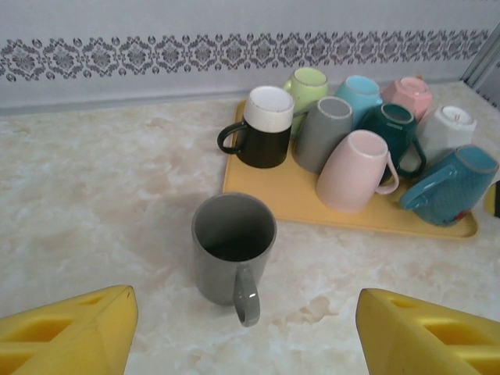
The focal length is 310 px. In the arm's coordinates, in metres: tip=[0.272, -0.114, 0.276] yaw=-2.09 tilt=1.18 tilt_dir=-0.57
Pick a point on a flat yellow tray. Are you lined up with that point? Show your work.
Flat yellow tray: pixel (297, 195)
Spot straight below the gripper: below the image
Gap right in the image ≈ 0.108 m
Gap up in the image ≈ 0.265 m
Image right, in the arm's axes = (cos(yaw), sin(yaw)) = (cos(-2.09), sin(-2.09)) = (-0.496, -0.868)
Image up, in the arm's axes = (-sin(yaw), cos(yaw)) = (0.868, -0.496)
Move = gap right × image right + gap up × image up = 0.108 × (-0.496, -0.868) + 0.265 × (0.868, -0.496) = (0.176, -0.225) m
Target = tip + move = (0.272, -0.114) + (0.176, -0.225) = (0.448, -0.339) m
Distance to move = √(0.176² + (-0.225)²) = 0.286 m
Lined up (within 0.02 m)? 0.286 ≥ 0.02, so no
